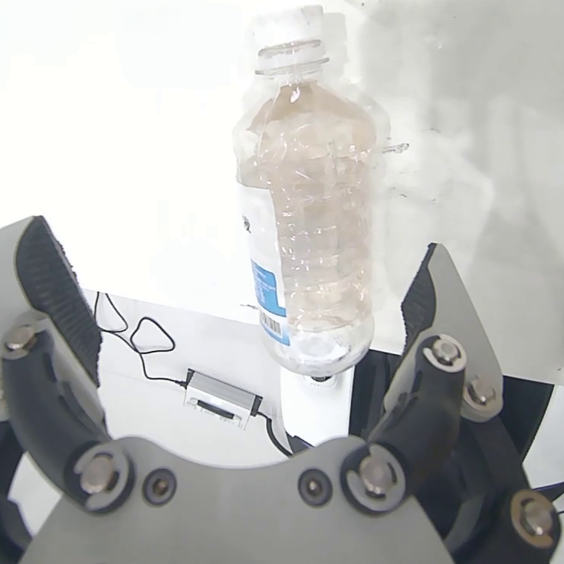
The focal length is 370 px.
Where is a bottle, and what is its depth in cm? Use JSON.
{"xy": [304, 148], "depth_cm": 15.4}
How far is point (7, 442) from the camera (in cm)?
7.5
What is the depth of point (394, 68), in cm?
17.5
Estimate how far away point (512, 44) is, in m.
0.156
